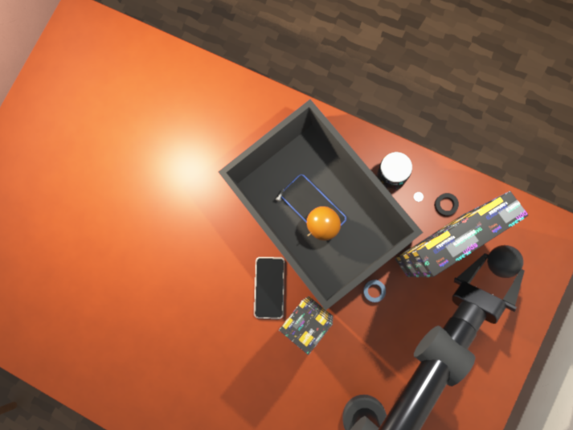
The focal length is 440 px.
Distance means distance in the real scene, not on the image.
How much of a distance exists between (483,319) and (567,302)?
0.455 meters

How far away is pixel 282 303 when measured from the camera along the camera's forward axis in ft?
3.391

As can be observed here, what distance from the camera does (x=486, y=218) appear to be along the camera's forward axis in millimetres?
741

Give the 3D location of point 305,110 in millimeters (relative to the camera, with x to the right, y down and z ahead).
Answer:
(43, -231, 981)

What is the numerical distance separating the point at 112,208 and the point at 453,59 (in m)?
1.397

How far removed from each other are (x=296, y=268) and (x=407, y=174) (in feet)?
1.031

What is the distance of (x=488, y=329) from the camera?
0.981 metres

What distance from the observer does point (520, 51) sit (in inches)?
67.61

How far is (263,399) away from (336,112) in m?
0.706

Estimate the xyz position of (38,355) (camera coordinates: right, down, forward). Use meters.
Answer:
(-0.603, 0.343, 1.091)

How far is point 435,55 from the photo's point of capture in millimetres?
1754

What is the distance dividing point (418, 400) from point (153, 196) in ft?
2.496

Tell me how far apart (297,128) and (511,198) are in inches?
19.61

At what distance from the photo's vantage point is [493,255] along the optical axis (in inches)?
35.35

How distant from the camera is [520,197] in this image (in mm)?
1014

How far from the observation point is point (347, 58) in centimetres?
179.3

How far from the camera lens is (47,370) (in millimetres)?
1084

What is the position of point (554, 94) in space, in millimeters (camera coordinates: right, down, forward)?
(1033, -464, 1679)

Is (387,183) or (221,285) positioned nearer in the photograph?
(387,183)
